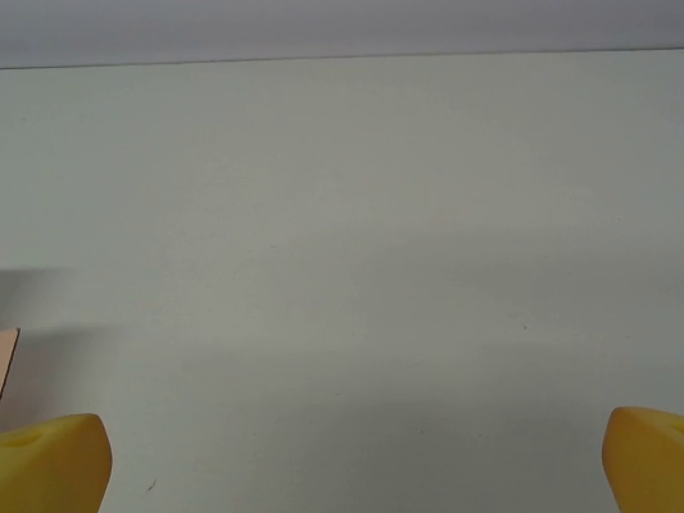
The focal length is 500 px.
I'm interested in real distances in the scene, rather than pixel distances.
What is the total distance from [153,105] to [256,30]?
10.9cm

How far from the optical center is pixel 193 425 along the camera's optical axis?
190 mm

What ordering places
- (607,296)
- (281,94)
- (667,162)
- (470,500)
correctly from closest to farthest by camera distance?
(470,500) → (607,296) → (667,162) → (281,94)

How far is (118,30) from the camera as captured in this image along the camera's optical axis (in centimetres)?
41.5

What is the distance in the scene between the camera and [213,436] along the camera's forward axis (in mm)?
186

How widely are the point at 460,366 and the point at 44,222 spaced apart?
0.779 feet

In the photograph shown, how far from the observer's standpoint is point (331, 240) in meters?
0.253

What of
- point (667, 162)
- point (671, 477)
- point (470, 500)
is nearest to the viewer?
point (671, 477)

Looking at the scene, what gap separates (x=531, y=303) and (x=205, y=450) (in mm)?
145

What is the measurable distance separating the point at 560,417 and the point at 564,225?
10.5 centimetres

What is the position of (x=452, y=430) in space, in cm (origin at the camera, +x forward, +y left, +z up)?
(18.1, -4.0, -6.3)

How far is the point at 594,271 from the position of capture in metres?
0.226

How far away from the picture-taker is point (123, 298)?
0.237 metres

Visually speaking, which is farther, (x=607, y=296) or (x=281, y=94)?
(x=281, y=94)

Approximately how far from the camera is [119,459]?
0.601 feet

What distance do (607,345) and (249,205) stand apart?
0.613 feet

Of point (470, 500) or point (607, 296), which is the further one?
point (607, 296)

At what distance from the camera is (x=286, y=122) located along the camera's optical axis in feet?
1.094

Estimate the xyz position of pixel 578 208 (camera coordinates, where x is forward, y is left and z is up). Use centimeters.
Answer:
(25.4, -12.2, 2.5)

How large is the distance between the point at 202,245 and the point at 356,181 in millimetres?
92

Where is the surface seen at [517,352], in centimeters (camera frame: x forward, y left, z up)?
(20.0, -7.0, -3.8)

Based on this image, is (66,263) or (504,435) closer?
(504,435)

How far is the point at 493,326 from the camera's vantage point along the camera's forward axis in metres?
0.210
